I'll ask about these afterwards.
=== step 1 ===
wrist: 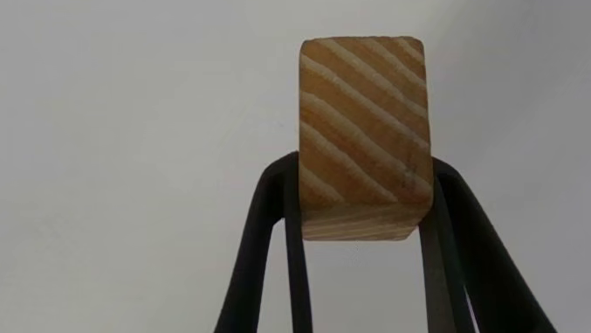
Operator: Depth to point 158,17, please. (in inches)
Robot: about 12.3 in
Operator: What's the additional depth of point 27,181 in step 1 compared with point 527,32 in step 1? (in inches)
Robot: about 5.6 in
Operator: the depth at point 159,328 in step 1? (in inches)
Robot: about 16.8 in
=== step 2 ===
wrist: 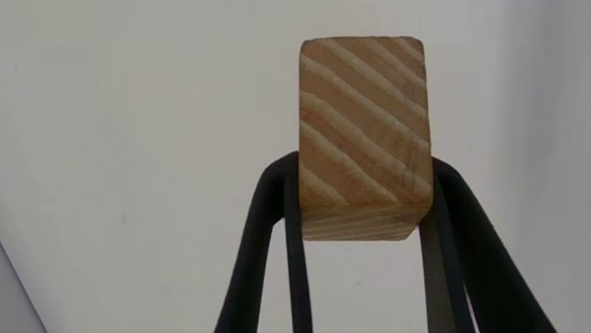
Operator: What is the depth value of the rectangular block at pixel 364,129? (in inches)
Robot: about 4.3 in
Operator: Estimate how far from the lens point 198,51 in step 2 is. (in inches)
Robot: about 13.3 in
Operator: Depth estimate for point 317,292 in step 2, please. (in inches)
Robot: about 15.9 in
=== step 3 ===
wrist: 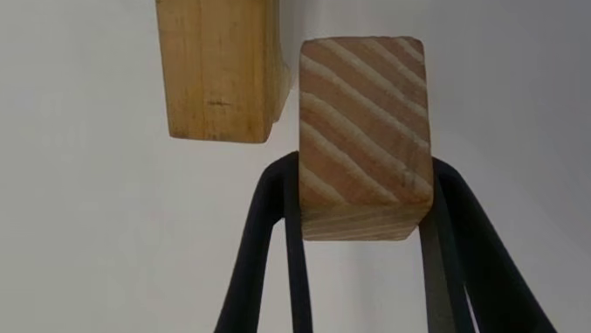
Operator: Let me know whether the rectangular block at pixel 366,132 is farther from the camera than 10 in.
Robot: no
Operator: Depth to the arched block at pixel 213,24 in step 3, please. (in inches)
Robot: about 5.9 in
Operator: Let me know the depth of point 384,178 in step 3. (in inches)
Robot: about 4.2 in
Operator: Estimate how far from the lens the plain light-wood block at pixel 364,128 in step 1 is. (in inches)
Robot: about 4.4 in
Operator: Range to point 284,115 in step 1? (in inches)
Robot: about 12.4 in
